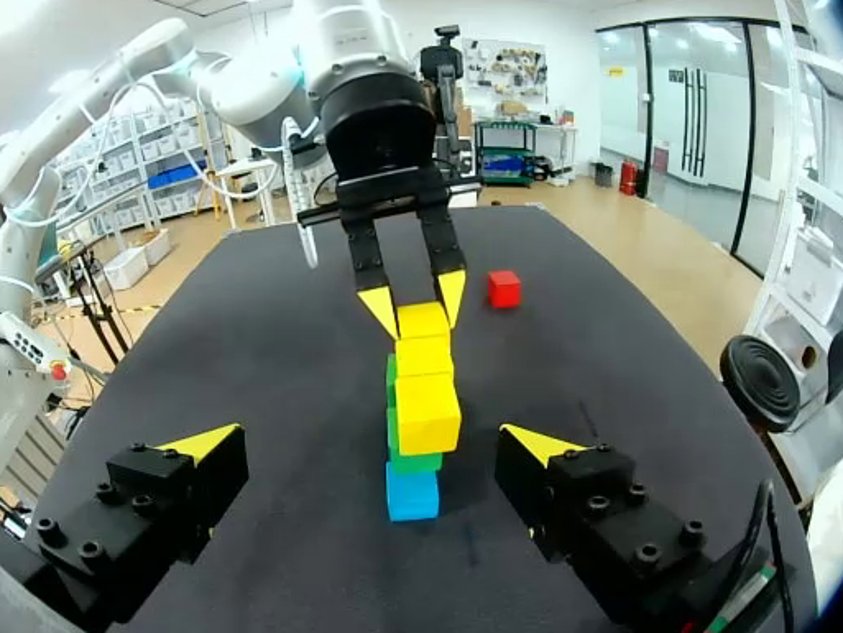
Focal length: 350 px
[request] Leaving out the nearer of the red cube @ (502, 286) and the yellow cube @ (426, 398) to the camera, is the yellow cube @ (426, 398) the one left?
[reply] no
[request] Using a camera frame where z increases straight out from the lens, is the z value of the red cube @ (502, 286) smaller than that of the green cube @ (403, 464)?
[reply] no
